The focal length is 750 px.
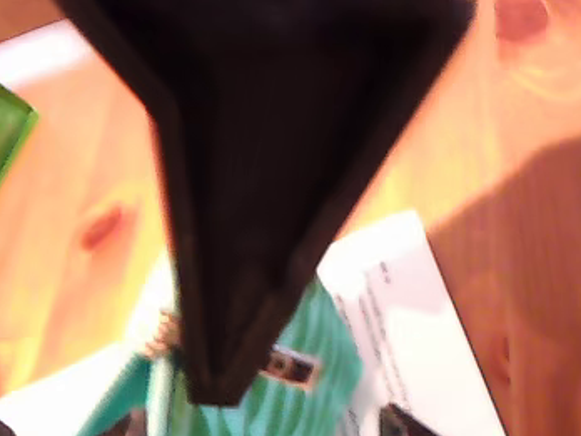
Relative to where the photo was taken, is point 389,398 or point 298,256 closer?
point 298,256

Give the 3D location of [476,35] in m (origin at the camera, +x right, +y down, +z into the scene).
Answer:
(0.085, -0.083, 0.362)

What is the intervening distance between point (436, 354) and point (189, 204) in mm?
180

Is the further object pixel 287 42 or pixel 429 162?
pixel 429 162

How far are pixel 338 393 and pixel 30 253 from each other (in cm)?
23.2

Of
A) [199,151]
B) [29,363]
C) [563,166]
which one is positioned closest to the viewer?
[199,151]

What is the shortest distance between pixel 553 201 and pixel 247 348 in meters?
0.190

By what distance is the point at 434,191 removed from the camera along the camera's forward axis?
0.322 m

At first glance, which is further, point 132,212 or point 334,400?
point 132,212

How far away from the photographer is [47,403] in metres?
0.350

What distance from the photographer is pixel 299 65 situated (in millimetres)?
124

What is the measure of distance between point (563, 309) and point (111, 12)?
21.2cm

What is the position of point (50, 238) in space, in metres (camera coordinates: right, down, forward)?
(-0.136, 0.011, 0.422)

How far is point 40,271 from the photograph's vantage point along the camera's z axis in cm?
41.0

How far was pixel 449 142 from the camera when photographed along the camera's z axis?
33.3 centimetres

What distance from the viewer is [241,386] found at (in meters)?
0.144

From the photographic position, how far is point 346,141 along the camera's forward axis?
13.1 centimetres

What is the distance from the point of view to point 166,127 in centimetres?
11.5

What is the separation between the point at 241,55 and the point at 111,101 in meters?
0.369

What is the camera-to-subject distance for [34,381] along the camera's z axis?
364mm

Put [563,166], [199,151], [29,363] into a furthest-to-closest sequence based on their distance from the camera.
[29,363] > [563,166] > [199,151]

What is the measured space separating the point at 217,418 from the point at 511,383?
4.86 inches

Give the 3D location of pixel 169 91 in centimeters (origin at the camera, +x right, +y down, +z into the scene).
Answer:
(-1.8, -1.9, 11.2)
